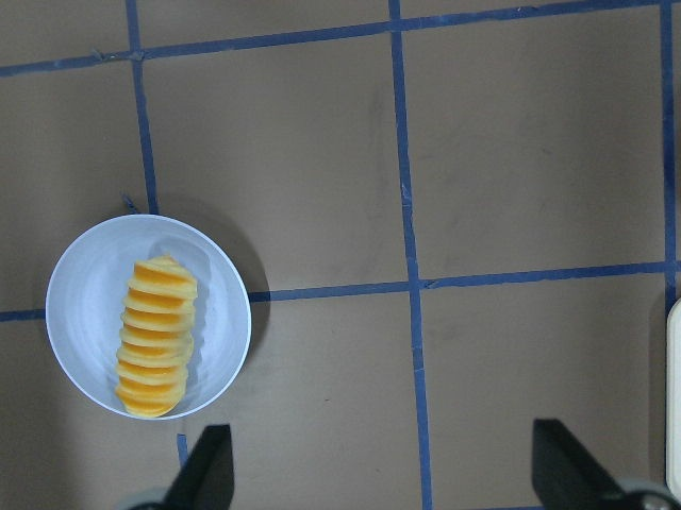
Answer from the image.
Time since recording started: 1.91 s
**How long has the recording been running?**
1.91 seconds

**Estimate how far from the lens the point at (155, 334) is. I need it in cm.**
45.0 centimetres or so.

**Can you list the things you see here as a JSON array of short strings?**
["round white dish", "ridged yellow and orange food-like item", "blue tape lines", "grey-brown surface", "dark gripper fingers", "white object at the right edge"]

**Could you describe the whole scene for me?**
A grey-brown surface is marked into a grid with blue lines, seen from above. On the left sits a round white dish holding a ridged yellow and orange item that looks like sliced food. Two dark gripper fingers show at the bottom, and part of a white object peeks in at the right edge.

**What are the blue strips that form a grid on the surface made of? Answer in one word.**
Tape

